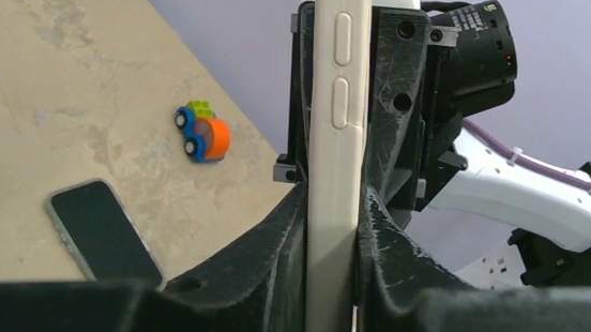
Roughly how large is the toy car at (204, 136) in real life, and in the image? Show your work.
True size ≈ 10.0 cm
Endpoints: (193, 101), (213, 161)
Size in pixels = √((213 − 193)² + (161 − 101)²) = 63 px
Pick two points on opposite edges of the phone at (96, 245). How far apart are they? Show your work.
True size ≈ 7.0 cm
Endpoints: (76, 258), (132, 225)
Size in pixels = √((132 − 76)² + (258 − 225)²) = 65 px
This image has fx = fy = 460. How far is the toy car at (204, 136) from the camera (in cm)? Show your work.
Distance = focal length × true size / size in pixels = 460 × 10.0 / 63 = 73.0 cm
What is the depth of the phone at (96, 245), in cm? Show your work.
Distance = focal length × true size / size in pixels = 460 × 7.0 / 65 = 49.5 cm
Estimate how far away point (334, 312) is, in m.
0.105
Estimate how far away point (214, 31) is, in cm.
84.8
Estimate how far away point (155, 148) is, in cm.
65.2
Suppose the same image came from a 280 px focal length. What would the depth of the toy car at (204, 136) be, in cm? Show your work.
Distance = focal length × true size / size in pixels = 280 × 10.0 / 63 = 44.4 cm
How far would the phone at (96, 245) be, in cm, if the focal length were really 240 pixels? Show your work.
Distance = focal length × true size / size in pixels = 240 × 7.0 / 65 = 25.8 cm
